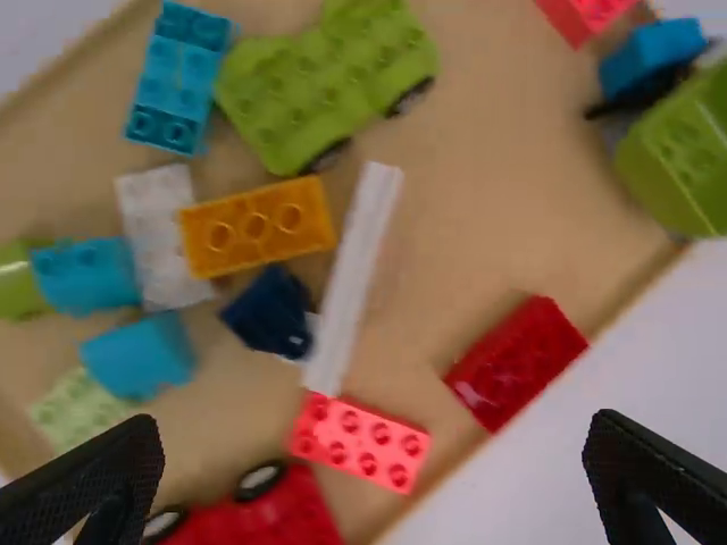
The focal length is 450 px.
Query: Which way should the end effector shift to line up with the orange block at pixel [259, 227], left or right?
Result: Left
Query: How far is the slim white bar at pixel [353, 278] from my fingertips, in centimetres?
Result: 9.5 centimetres
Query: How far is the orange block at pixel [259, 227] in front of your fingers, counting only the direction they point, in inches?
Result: 4.6 inches
